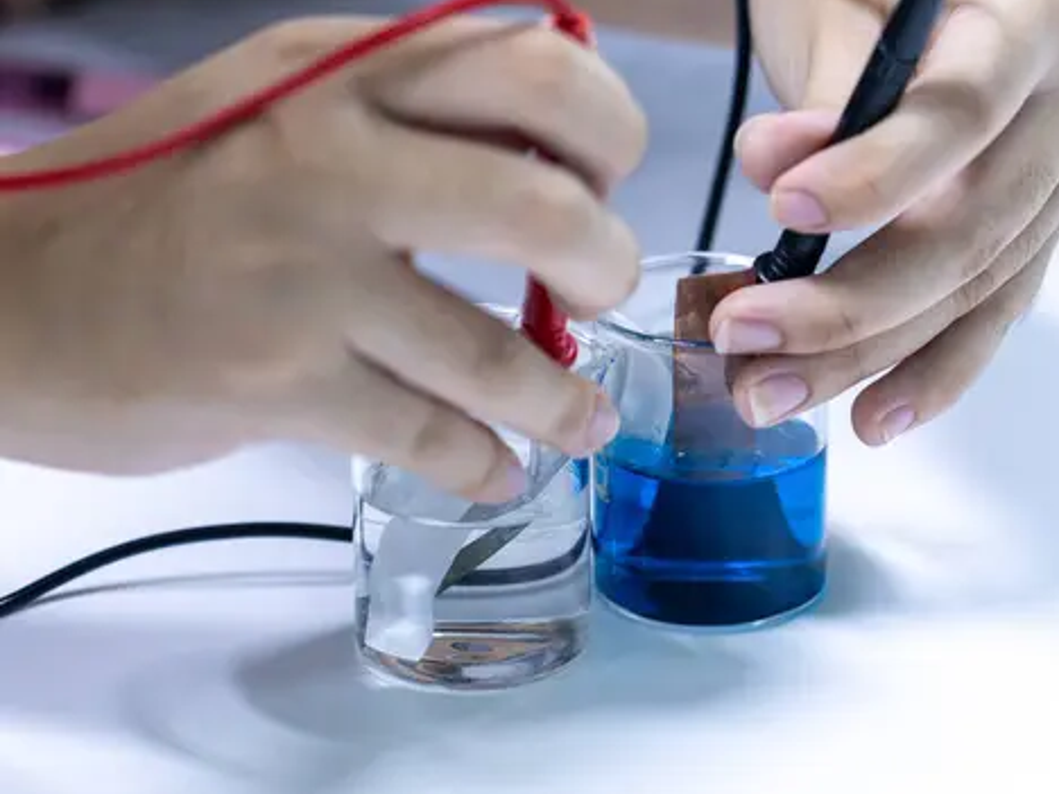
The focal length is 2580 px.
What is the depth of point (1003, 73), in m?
0.525
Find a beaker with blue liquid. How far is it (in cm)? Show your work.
Position in the image: (700, 480)
Endpoints: (646, 263), (736, 629)
Apparent span = sqrt((736 - 646)^2 + (629 - 263)^2) = 377 px
True span ≈ 8.1 cm
Distance = focal length * true span / apparent span = 2580 * 8.1 / 377 = 55.4 cm
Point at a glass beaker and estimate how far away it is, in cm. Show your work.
Position in the image: (476, 568)
Endpoints: (394, 677), (612, 360)
Apparent span = sqrt((612 - 394)^2 + (677 - 360)^2) = 385 px
True span ≈ 7.9 cm
Distance = focal length * true span / apparent span = 2580 * 7.9 / 385 = 52.9 cm
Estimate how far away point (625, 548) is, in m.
0.556
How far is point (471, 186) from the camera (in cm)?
45.4
